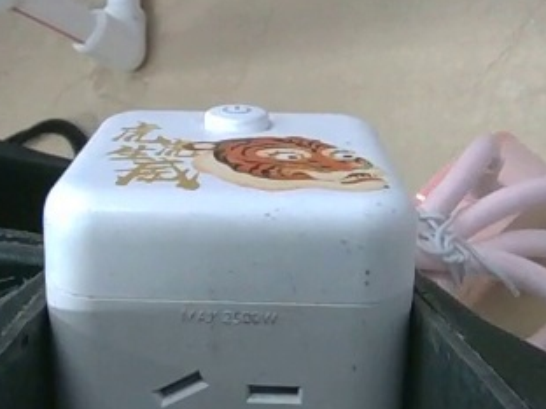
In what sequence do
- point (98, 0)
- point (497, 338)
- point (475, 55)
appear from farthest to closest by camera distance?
point (98, 0), point (475, 55), point (497, 338)

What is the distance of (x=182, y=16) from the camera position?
53.4 centimetres

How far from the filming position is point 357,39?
420 millimetres

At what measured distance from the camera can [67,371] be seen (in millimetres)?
114

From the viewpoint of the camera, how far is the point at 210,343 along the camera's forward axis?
0.11m

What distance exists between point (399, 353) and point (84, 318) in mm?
47

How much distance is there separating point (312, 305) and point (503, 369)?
0.03m

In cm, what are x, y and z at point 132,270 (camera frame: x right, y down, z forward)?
(-2.0, 0.9, 10.9)

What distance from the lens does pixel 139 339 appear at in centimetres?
11.2

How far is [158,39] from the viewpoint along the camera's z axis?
54.5 cm

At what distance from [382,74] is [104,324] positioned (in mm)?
315

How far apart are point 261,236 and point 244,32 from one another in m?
0.40

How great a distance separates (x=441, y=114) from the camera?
37.3 centimetres

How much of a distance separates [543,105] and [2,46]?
0.55m

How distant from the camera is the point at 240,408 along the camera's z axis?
0.12m

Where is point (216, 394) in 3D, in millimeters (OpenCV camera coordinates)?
(-9, 28, 114)

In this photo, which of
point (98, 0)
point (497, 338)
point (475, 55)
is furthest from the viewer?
point (98, 0)

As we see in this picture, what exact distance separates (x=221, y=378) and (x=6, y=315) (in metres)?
0.03

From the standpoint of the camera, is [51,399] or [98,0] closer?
[51,399]

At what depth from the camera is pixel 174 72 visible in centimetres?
52.3

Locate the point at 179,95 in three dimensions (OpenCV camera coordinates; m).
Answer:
(-0.064, -0.075, 0.513)

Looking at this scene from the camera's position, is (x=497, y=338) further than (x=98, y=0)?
No

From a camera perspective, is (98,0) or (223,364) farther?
(98,0)
